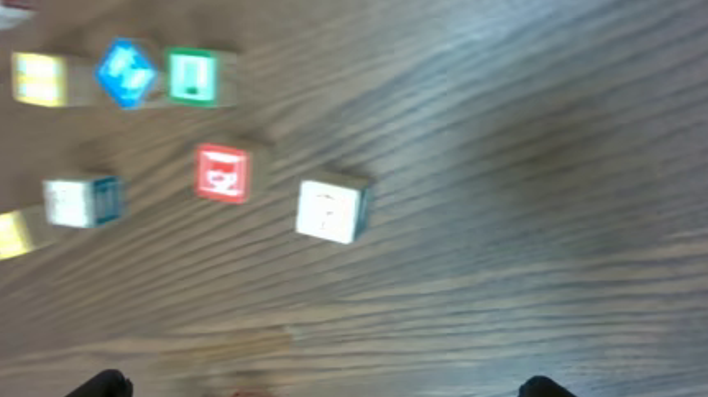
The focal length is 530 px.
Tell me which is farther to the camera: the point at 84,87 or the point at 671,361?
the point at 84,87

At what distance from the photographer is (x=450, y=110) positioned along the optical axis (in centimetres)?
28.1

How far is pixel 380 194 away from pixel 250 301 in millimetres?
115

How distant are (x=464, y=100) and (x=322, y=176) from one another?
0.287ft

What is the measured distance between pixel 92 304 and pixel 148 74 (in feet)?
0.630

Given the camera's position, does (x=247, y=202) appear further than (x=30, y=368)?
No

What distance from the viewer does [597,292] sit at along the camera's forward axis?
279 mm

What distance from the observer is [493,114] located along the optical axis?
0.275 m

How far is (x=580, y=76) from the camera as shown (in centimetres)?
25.9

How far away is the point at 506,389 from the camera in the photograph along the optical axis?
0.306 m

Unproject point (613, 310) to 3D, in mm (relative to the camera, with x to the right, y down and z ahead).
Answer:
(134, 58, 279)

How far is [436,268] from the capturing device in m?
0.302

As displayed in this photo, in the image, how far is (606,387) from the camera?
28.9 centimetres

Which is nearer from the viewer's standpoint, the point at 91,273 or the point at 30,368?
the point at 91,273

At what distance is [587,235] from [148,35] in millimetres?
276

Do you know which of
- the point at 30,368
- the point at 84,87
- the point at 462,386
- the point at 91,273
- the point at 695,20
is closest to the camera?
the point at 695,20

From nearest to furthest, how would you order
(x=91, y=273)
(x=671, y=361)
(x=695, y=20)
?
(x=695, y=20) → (x=671, y=361) → (x=91, y=273)

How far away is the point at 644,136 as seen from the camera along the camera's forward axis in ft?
0.843

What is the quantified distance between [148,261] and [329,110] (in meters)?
0.170

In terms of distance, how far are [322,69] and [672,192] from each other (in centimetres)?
18.7

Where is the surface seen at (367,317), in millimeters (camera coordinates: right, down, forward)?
(8, 72, 322)

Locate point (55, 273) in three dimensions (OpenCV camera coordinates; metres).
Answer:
(-0.225, 0.056, 0.391)

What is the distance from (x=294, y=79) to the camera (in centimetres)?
30.1
